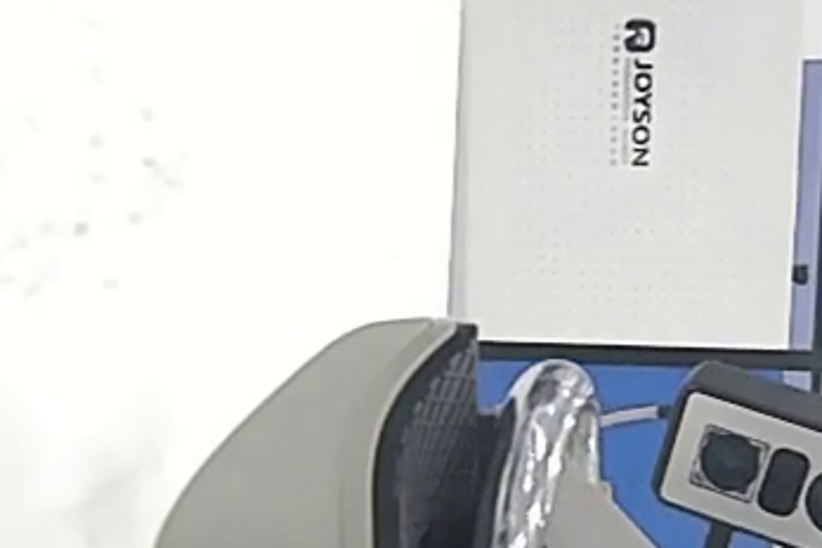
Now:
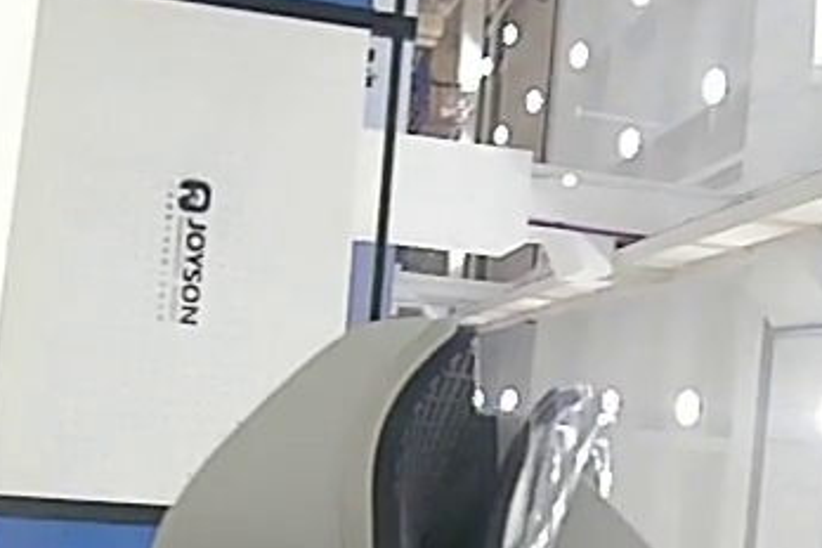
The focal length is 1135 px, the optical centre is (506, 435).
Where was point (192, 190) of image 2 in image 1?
[636, 29]
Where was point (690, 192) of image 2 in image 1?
out of view
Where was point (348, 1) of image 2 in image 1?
out of view
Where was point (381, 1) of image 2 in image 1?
out of view
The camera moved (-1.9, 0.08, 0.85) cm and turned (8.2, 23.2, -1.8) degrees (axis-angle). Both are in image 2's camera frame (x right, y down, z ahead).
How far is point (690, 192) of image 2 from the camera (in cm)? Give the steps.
Same point in image 1: out of view, so can't triangulate
Depth ≈ 663.3 cm
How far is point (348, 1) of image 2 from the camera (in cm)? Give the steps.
Same point in image 1: out of view, so can't triangulate
Depth ≈ 286.8 cm
